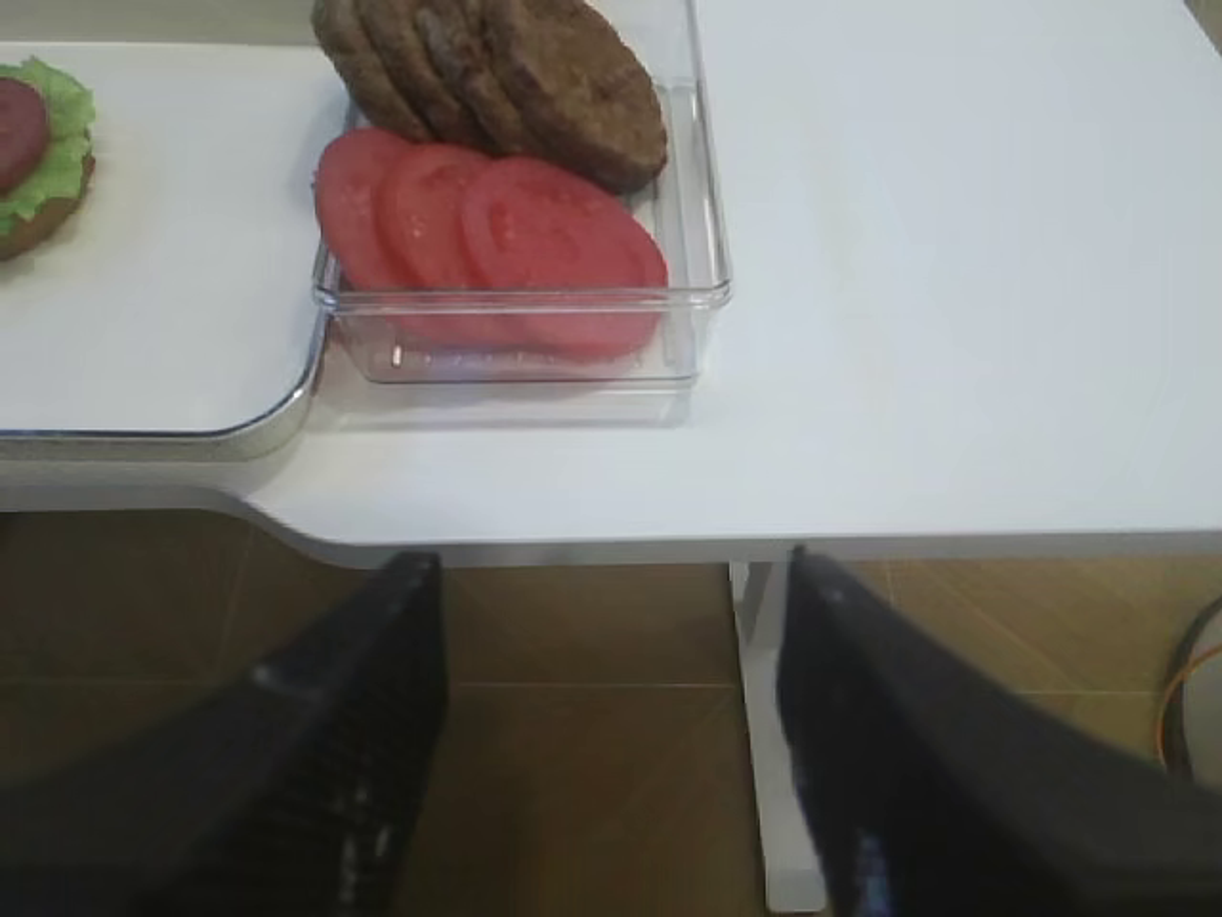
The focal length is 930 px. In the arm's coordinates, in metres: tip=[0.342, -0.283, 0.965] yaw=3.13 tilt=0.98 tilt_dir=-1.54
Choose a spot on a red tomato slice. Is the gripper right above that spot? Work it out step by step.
Red tomato slice: at (541, 230)
Where the gripper would land: (636, 849)
Error right in the image ≈ -0.032 m
Error up in the image ≈ 0.199 m
Image right, in the arm's axes = (cos(yaw), sin(yaw)) = (cos(3.13), sin(3.13)) = (-1.000, 0.012)
Image up, in the arm's axes = (-sin(yaw), cos(yaw)) = (-0.012, -1.000)
Move = error right × image right + error up × image up = -0.032 × (-1.000, 0.012) + 0.199 × (-0.012, -1.000) = (0.030, -0.199) m
Target = tip + move = (0.342, -0.283) + (0.030, -0.199) = (0.372, -0.482) m
Length of the move = √(0.030² + (-0.199)²) = 0.201 m
Lined up (within 0.02 m)? 0.201 ≥ 0.02, so no
